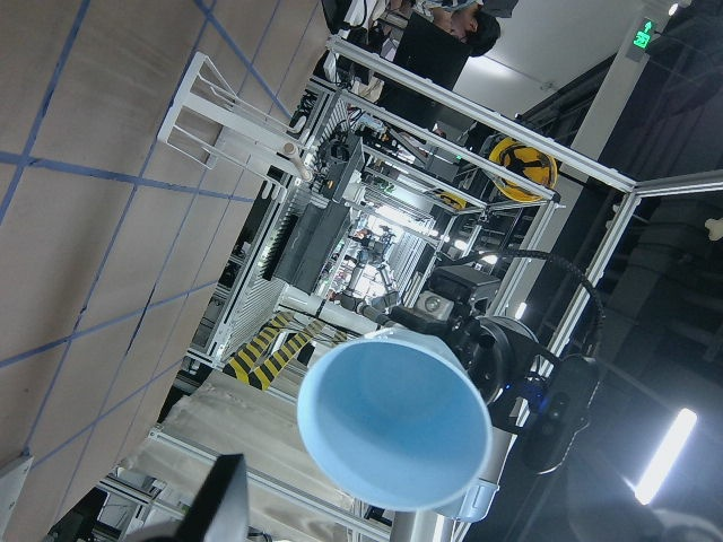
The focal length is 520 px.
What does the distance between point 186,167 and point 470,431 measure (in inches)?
27.98

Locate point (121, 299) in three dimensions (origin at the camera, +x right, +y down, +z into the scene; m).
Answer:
(-0.391, 0.043, 0.842)

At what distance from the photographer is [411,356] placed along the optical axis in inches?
12.60

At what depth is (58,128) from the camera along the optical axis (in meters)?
0.500

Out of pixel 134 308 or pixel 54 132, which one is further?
pixel 134 308

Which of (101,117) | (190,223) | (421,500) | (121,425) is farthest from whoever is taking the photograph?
(121,425)

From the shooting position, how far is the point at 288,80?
1.197 metres

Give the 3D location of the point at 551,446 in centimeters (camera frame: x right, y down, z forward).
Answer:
(12.8, 11.9, 35.9)

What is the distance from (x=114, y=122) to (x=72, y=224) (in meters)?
0.127

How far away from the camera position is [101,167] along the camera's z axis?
0.604 metres

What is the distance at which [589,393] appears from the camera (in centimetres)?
38.2

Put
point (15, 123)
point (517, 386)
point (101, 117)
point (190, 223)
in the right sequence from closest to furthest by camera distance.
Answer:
1. point (517, 386)
2. point (15, 123)
3. point (101, 117)
4. point (190, 223)

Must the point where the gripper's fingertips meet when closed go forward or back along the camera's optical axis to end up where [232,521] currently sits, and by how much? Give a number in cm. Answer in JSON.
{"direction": "back", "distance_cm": 3.2}

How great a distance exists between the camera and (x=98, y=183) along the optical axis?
2.028 feet

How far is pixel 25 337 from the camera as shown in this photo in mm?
616

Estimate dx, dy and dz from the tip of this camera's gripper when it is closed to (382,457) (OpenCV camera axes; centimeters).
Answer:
(-0.2, 4.7, 13.6)

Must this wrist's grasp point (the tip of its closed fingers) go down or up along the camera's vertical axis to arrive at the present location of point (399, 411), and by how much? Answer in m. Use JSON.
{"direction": "down", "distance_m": 0.028}

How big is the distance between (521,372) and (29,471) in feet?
2.546

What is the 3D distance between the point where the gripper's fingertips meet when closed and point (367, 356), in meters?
0.159

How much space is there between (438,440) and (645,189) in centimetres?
124.6

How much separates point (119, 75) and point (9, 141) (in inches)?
6.03

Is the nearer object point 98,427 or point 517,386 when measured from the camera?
point 517,386

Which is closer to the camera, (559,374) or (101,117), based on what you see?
(559,374)

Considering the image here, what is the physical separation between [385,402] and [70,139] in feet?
1.409

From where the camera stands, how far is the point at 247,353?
89.50 inches

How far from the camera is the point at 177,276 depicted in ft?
3.499

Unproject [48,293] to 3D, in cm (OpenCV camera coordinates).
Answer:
(-37.4, 2.3, 61.8)
